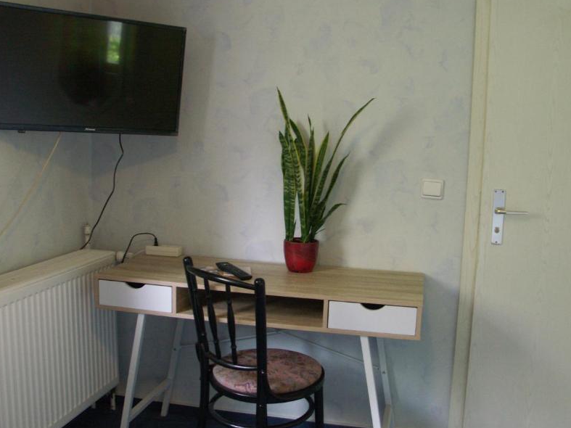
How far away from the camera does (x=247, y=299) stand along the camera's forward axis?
2352 mm

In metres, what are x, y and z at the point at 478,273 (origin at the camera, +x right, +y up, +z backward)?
(0.81, -0.25, -2.39)

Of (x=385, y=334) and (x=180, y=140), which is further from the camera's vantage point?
(x=180, y=140)

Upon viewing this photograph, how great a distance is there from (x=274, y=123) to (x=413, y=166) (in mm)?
628

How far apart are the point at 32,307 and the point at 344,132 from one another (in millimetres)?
1405

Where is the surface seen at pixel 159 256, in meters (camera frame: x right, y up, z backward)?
(-0.57, -0.19, -2.58)

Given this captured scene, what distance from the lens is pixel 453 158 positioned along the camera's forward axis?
238 cm

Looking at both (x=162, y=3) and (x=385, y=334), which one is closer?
(x=385, y=334)

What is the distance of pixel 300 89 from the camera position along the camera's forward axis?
8.09 ft

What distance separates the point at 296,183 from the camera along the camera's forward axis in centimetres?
232

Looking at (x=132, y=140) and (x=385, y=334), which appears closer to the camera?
(x=385, y=334)

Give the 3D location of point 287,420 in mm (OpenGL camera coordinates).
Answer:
(10, -971, -2652)

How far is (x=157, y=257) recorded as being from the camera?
2552 mm

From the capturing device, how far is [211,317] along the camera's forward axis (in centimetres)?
196

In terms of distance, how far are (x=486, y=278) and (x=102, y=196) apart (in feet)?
5.87

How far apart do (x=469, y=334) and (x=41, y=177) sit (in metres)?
1.94

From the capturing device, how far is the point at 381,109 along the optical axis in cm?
241

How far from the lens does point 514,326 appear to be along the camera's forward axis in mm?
2396

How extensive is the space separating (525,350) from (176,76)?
6.20 ft

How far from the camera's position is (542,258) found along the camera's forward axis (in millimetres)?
2342

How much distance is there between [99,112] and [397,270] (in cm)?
141
